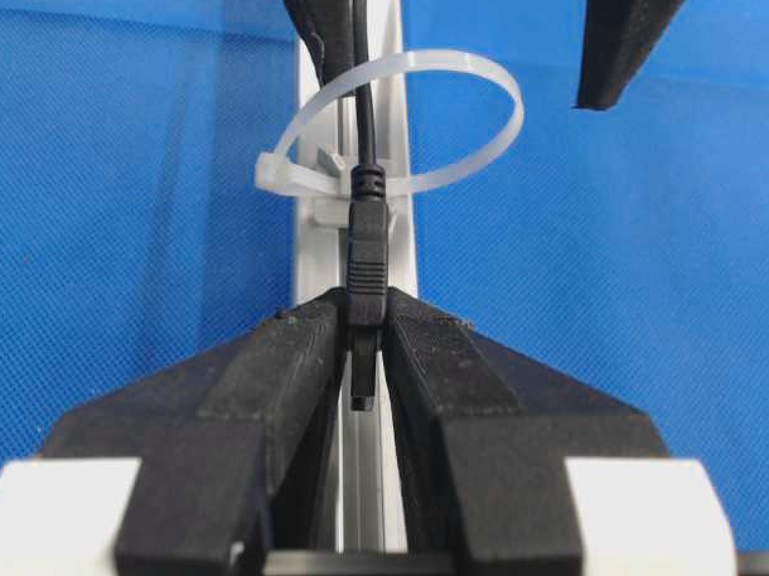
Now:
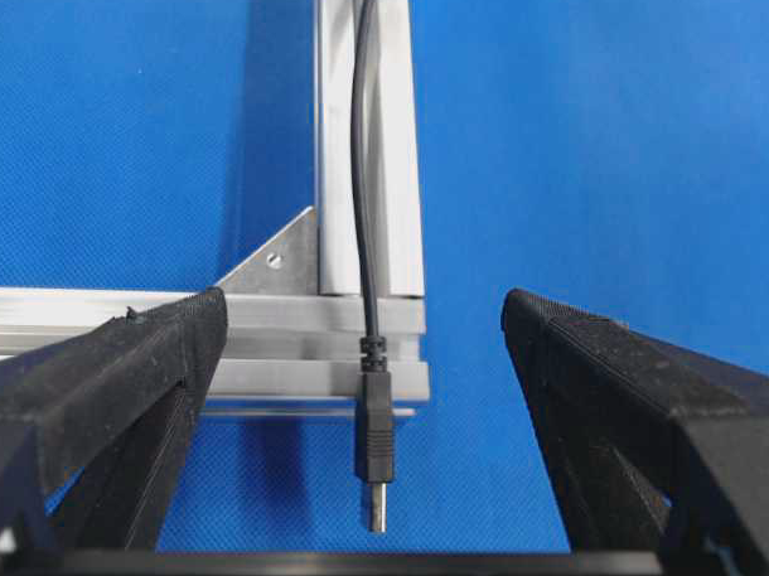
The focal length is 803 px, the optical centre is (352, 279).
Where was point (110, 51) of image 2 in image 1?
[0, 380]
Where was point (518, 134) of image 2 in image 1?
hidden
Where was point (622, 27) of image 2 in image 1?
[718, 296]
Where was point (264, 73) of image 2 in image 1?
hidden
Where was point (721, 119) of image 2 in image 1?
out of view
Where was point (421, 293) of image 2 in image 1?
out of view
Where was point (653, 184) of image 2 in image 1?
out of view
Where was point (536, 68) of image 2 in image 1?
[606, 369]
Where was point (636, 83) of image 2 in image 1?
[746, 384]
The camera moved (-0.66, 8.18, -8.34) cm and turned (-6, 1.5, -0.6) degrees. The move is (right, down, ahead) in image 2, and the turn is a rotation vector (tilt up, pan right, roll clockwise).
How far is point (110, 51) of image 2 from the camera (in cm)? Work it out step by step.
Same point in image 1: (0, 380)
Lens distortion: small
Corrected for the turn = (0, 380) rotated by (6, -1.5, 0.6) degrees = (-23, 292)
Parallax in y = 292 − 51 = 241 px
Pixels from centre = 292 − 279 = 13 px
Depth = (focal length × move down − pixels from centre × move ahead) / parallax = (803 × 8.18 − 13 × (-8.34)) / 241 = (6568.54 − (-108.42)) / 241 = 6676.96 / 241 = 27.7 cm
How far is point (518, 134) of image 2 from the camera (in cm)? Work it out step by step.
Same point in image 1: hidden, so can't triangulate
Estimated depth ≈ 28.9 cm
